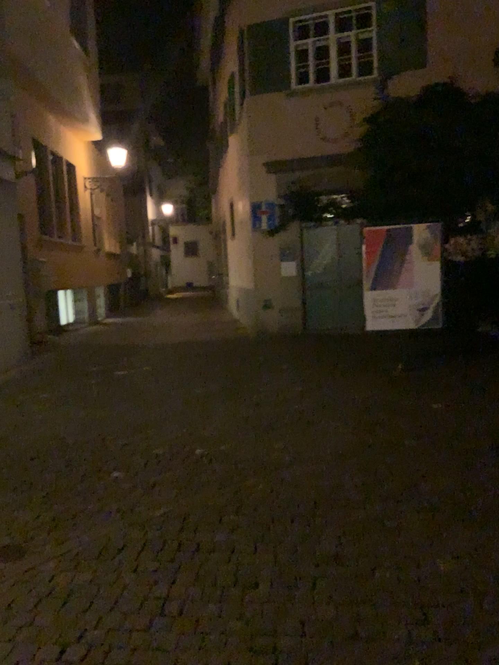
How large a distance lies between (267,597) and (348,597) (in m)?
0.37

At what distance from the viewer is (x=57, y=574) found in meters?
2.73

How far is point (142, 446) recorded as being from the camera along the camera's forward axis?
4.55 m

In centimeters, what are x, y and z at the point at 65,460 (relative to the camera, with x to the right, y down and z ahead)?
(-139, 102, 424)

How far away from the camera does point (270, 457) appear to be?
171 inches

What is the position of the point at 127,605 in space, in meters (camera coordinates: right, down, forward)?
(-0.54, 1.25, 2.48)

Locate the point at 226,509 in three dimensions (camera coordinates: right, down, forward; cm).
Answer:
(-14, 113, 343)

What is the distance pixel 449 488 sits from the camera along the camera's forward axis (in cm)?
376

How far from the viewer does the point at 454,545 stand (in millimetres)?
3016

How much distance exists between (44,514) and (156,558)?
0.91 metres

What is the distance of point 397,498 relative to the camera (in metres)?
3.59

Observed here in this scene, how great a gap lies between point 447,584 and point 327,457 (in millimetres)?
1723

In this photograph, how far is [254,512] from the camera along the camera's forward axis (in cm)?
340

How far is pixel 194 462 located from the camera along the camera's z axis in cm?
423

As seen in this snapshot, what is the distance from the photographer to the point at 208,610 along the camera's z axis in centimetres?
244
